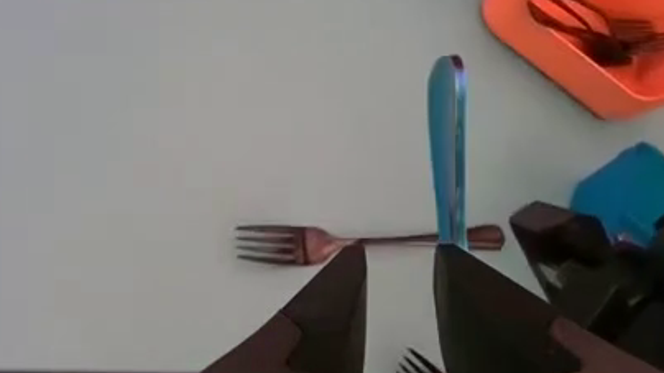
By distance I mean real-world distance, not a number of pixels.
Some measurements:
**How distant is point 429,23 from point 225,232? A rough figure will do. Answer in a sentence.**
From point 225,232 to point 429,23 it is 26 centimeters.

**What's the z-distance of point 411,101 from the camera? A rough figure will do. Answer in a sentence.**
Point 411,101 sits 42 centimeters from the camera.

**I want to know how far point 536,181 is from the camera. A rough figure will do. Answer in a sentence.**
The photo places point 536,181 at a depth of 44 centimeters.

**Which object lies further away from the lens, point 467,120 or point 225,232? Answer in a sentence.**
Seen from the camera, of point 467,120 and point 225,232 the further one is point 467,120.

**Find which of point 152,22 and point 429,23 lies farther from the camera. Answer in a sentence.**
Measured from the camera, the farther of point 152,22 and point 429,23 is point 429,23.

